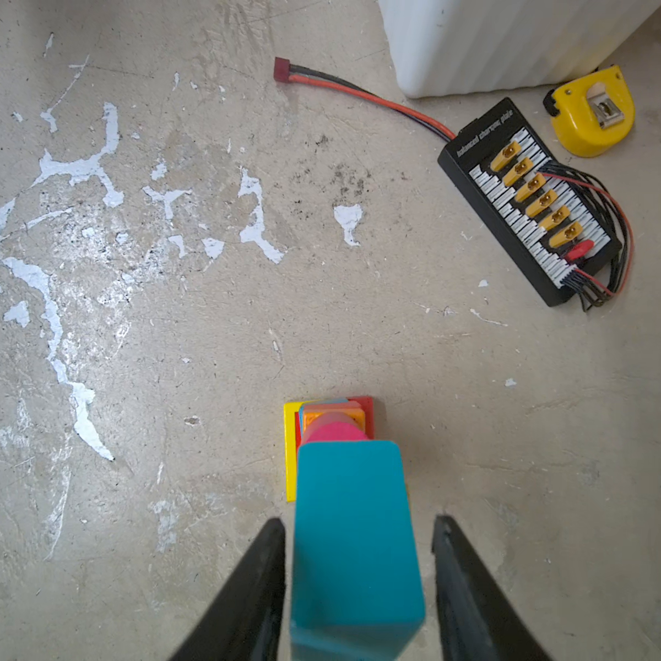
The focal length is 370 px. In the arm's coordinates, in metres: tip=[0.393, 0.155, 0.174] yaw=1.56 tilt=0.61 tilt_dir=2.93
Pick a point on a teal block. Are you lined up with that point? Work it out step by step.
Teal block: pixel (352, 545)
Going straight down, the gripper lands at: (352, 539)
Error right in the image: about -0.001 m
Error up in the image: about 0.001 m
Image right, in the arm's axes = (cos(yaw), sin(yaw)) = (cos(1.56), sin(1.56)) = (0.011, 1.000)
Image up, in the arm's axes = (-sin(yaw), cos(yaw)) = (-1.000, 0.011)
Move = error right * image right + error up * image up = -0.001 * (0.011, 1.000) + 0.001 * (-1.000, 0.011) = (-0.001, -0.001) m
Target = tip + move = (0.393, 0.155) + (-0.001, -0.001) = (0.392, 0.154) m
Distance to move = sqrt((-0.001)^2 + (-0.001)^2) = 0.001 m
Lined up (within 0.02 m)? 0.001 < 0.02, so yes
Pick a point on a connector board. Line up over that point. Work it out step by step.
Connector board: pixel (531, 200)
Going straight down, the gripper lands at: (352, 539)
Error right in the image: about 0.156 m
Error up in the image: about 0.162 m
Image right, in the arm's axes = (cos(yaw), sin(yaw)) = (cos(1.56), sin(1.56)) = (0.011, 1.000)
Image up, in the arm's axes = (-sin(yaw), cos(yaw)) = (-1.000, 0.011)
Move = error right * image right + error up * image up = 0.156 * (0.011, 1.000) + 0.162 * (-1.000, 0.011) = (-0.160, 0.158) m
Target = tip + move = (0.393, 0.155) + (-0.160, 0.158) = (0.233, 0.313) m
Distance to move = sqrt((-0.160)^2 + 0.158^2) = 0.225 m
Lined up to begin with (within 0.02 m)? 0.225 >= 0.02, so no
